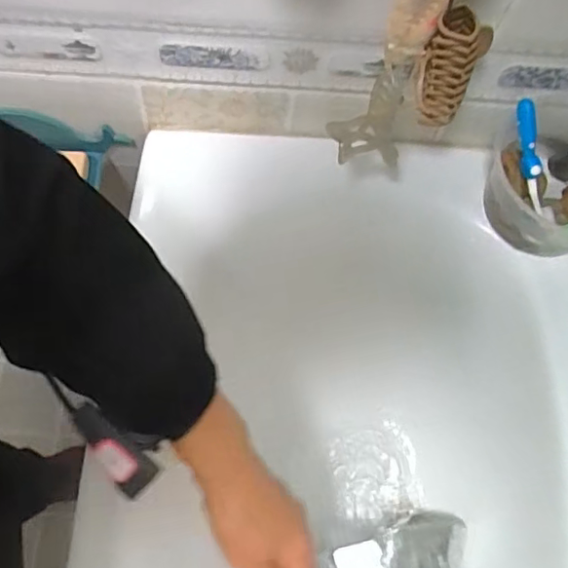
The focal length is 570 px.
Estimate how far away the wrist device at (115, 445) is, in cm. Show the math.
Edges: (83, 402), (144, 490)
Real size across the line of sight ≈ 7.2 cm
Apparent size = √((144 - 83)² + (490 - 402)²) = 107 px
Depth = focal length × real size / apparent size = 570 × 7.2 / 107 = 38.4 cm
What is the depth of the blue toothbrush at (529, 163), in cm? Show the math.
Edges: (527, 98), (536, 212)
Real size across the line of sight ≈ 10.3 cm
Apparent size = √((536 - 527)² + (212 - 98)²) = 114 px
Depth = focal length × real size / apparent size = 570 × 10.3 / 114 = 51.5 cm
